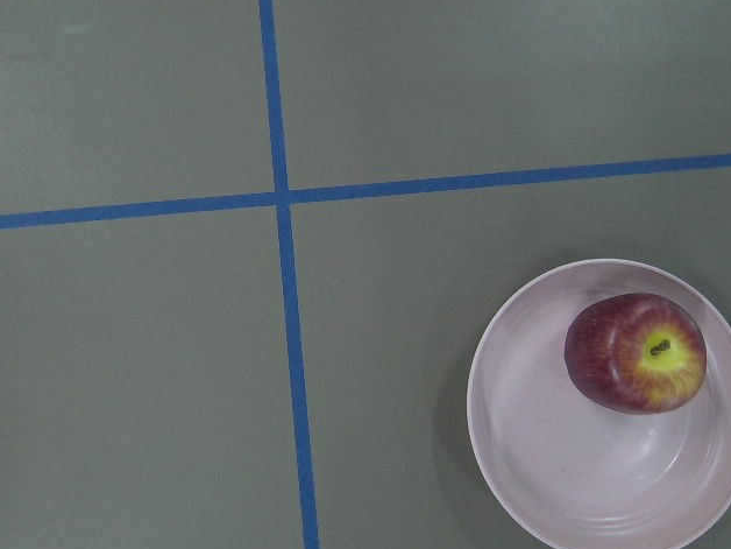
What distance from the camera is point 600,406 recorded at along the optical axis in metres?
0.381

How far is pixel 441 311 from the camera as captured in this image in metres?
0.389

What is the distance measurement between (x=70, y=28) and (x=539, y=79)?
1.158 feet

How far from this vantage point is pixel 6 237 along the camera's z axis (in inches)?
15.00

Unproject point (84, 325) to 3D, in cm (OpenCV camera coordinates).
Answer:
(-19.7, 3.6, 37.7)

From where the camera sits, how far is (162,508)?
14.40 inches

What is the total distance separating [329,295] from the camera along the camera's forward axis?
387 millimetres

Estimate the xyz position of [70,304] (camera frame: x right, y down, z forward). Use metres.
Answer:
(-0.207, 0.021, 0.378)

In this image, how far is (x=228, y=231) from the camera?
15.29 inches

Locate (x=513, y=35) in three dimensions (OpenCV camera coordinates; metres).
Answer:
(0.113, -0.182, 0.414)

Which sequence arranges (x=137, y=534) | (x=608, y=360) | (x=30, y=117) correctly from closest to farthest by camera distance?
(x=608, y=360) → (x=137, y=534) → (x=30, y=117)

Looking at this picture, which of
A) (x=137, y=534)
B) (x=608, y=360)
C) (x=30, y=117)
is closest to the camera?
(x=608, y=360)

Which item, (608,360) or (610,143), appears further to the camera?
(610,143)

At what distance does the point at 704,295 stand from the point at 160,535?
0.422 m

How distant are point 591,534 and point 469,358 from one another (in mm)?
141

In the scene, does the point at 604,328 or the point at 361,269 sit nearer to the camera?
the point at 604,328

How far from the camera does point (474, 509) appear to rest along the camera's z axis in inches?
14.73

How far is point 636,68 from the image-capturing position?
415 mm

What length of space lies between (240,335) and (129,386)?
0.083 metres

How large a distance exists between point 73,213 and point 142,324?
0.307 feet

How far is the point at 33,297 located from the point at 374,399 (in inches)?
9.84

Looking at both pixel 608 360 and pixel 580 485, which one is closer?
pixel 608 360

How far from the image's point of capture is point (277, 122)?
0.399 metres
